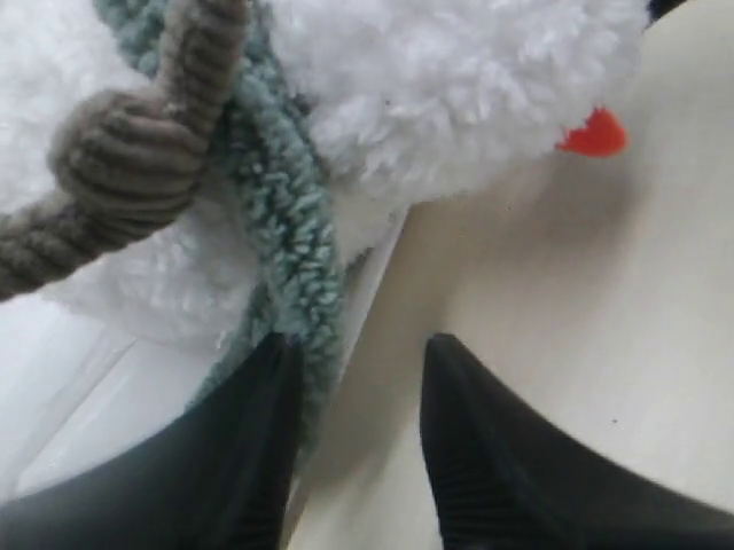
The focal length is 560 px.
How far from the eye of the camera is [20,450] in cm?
19.6

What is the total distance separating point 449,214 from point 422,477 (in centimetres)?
9.7

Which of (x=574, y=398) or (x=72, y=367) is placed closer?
(x=574, y=398)

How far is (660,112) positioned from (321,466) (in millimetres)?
180

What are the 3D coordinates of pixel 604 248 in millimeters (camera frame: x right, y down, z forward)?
(80, 0, 189)

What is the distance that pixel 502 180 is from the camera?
21.9 centimetres

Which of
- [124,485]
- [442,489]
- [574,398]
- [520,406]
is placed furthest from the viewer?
[574,398]

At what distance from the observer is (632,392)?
0.159 m

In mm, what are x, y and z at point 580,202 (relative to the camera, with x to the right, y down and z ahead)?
(77, -17, 203)

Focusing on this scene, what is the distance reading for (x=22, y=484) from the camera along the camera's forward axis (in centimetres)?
18.8

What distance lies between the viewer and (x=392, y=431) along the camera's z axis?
0.169 meters

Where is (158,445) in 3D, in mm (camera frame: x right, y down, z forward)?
(-26, 25, 72)

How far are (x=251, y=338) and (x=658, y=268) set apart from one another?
5.11 inches

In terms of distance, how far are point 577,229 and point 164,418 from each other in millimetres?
154

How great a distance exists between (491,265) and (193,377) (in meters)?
0.110

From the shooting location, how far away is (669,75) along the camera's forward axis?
23.1cm

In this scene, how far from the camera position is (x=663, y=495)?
0.203 feet

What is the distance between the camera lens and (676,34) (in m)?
0.246

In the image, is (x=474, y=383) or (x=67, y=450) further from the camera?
(x=67, y=450)

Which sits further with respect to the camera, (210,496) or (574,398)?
(574,398)

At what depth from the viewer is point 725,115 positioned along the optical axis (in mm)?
211

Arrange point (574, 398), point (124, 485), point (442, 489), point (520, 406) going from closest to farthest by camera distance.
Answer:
point (124, 485), point (520, 406), point (442, 489), point (574, 398)

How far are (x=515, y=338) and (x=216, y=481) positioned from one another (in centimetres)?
13.0
